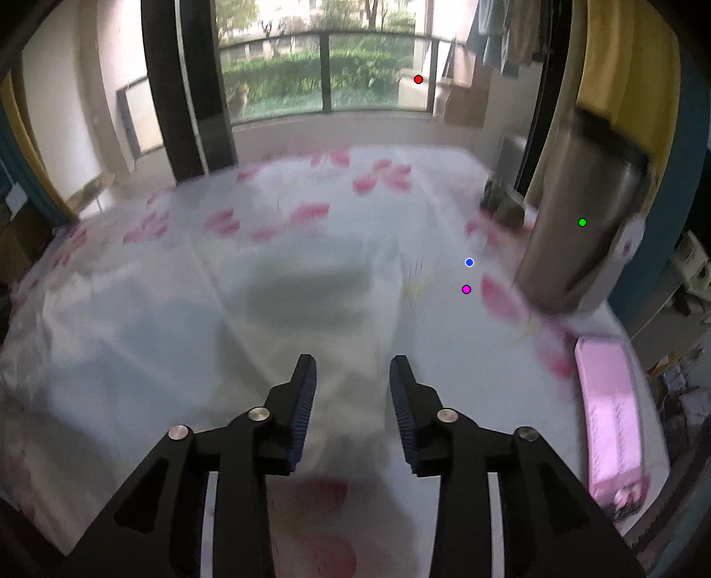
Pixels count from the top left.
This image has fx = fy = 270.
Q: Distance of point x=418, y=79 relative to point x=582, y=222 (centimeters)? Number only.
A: 195.8
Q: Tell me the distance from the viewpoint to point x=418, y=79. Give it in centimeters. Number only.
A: 141.4
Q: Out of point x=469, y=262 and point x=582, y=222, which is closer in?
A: point x=582, y=222
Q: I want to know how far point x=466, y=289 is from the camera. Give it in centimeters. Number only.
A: 21.8
